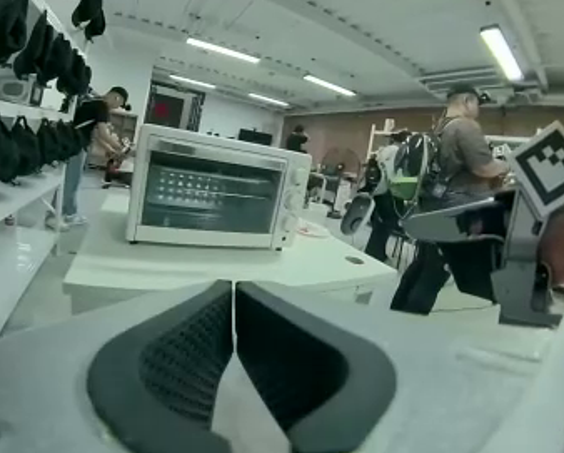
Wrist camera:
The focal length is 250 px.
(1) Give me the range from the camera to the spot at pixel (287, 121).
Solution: Approx. 519.8 centimeters
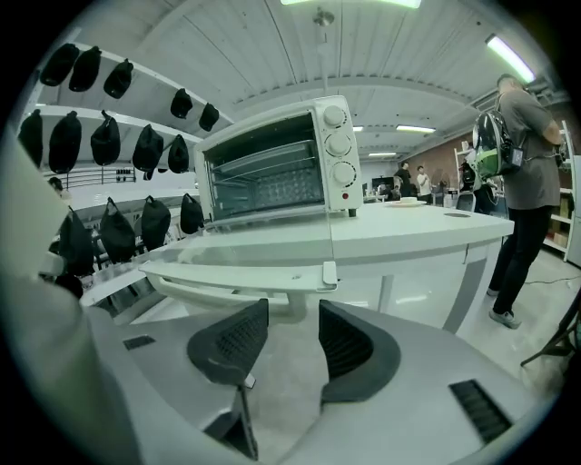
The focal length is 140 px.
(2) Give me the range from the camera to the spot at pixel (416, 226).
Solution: Approx. 15.3 centimeters
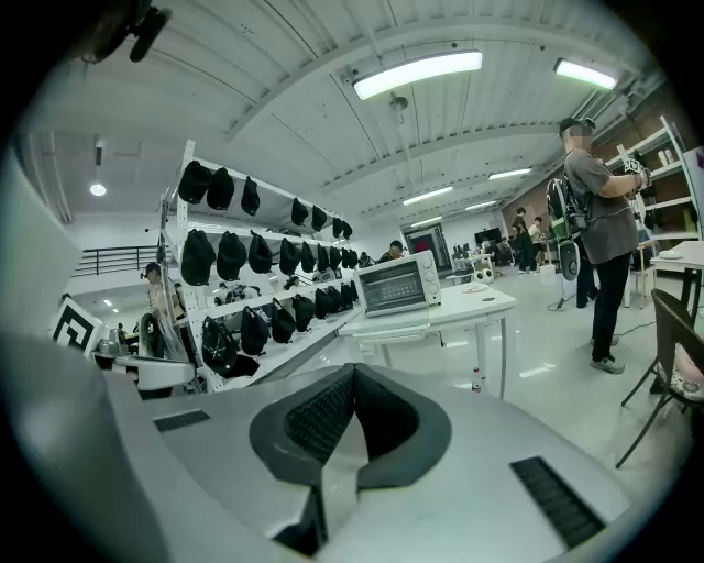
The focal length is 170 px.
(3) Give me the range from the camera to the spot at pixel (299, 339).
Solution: Approx. 113.9 centimeters
